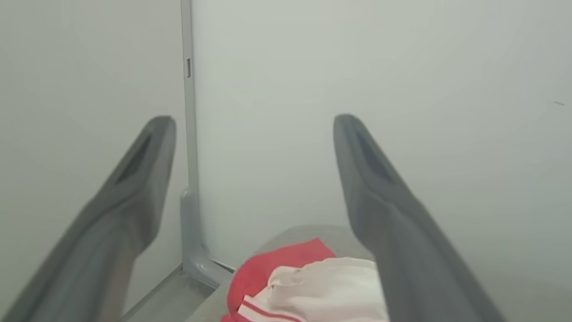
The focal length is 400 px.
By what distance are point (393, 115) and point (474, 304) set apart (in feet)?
1.941

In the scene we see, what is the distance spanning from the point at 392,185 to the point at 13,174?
575 mm

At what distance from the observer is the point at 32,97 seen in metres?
0.507

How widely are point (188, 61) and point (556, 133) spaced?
2.018 feet

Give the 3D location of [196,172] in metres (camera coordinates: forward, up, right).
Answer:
(0.881, -0.024, -0.198)

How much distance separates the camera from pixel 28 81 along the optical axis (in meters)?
0.495

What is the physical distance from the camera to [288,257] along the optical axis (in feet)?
1.371

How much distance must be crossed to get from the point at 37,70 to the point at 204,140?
1.261 ft

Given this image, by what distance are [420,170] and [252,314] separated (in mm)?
390

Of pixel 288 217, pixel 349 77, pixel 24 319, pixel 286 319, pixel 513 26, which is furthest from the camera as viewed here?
pixel 288 217

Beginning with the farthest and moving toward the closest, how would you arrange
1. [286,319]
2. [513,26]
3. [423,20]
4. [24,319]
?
[423,20] → [513,26] → [286,319] → [24,319]

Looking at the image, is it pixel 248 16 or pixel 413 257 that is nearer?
pixel 413 257

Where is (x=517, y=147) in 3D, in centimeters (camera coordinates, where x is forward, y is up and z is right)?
(56.3, 1.8, 31.6)

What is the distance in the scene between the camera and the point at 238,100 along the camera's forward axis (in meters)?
0.766

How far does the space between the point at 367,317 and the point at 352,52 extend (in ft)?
1.377

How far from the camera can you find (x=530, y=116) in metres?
0.541

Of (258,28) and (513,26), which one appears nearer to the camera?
(513,26)

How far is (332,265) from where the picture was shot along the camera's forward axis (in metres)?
0.360

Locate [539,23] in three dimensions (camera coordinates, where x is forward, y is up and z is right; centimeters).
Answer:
(49.6, 17.3, 32.1)

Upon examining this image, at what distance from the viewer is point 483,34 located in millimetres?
531

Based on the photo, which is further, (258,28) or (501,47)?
(258,28)

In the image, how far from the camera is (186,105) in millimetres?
794

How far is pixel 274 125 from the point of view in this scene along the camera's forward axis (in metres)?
0.746
